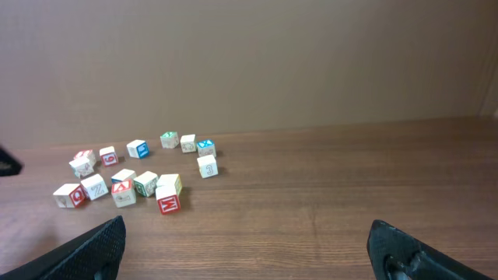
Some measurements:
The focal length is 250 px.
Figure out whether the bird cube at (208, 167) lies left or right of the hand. Left
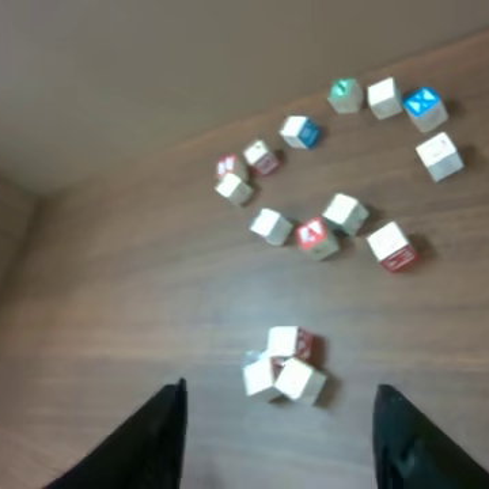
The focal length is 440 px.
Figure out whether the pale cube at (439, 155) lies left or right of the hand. Right
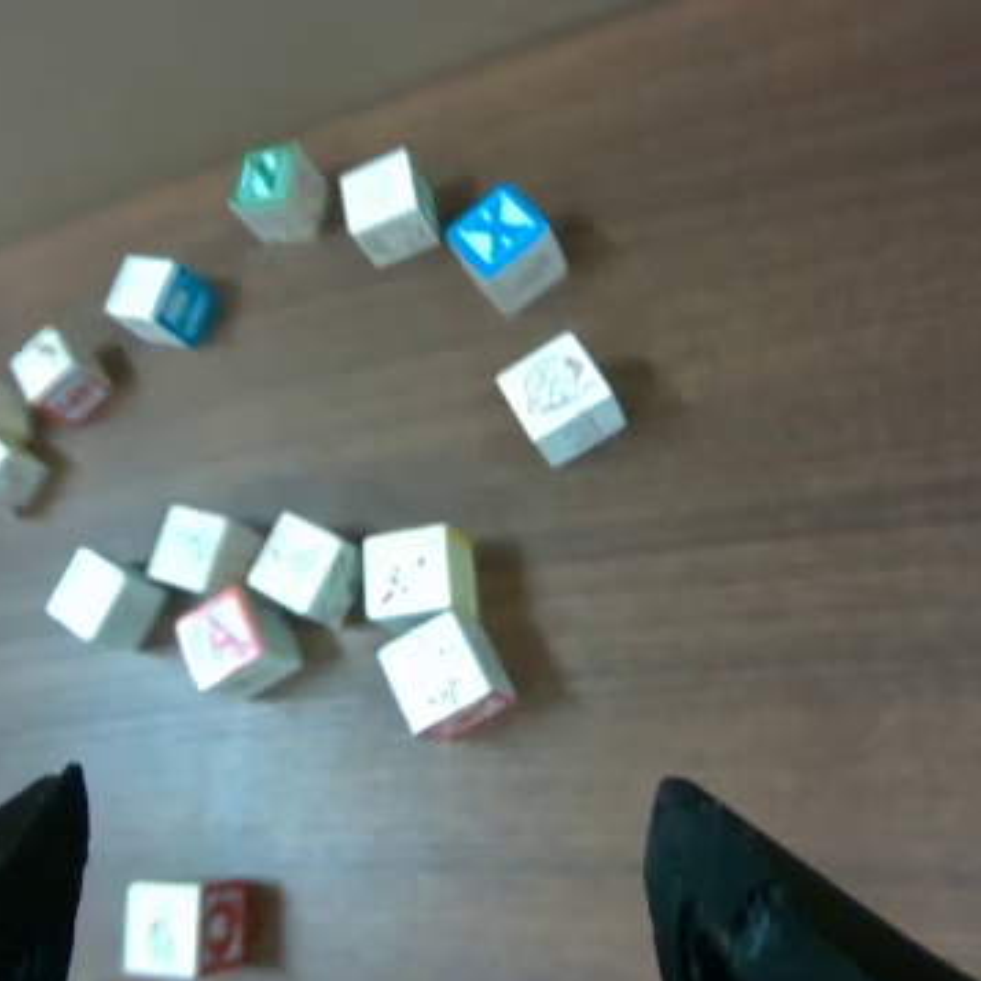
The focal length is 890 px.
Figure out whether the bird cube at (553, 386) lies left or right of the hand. Right
